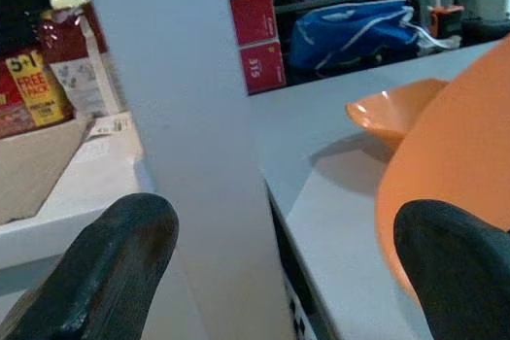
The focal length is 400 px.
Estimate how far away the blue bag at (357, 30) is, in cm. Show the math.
Physical size: about 29.3 cm
Opposite edges: (290, 44), (408, 20)
Size in the image = sqrt((408 - 290)^2 + (44 - 20)^2) = 120 px
Distance from the camera = focal length * physical size / size in the image = 400 * 29.3 / 120 = 97.7 cm
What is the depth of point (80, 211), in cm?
35.3
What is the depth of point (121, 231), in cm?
7.7
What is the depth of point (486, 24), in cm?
97.0
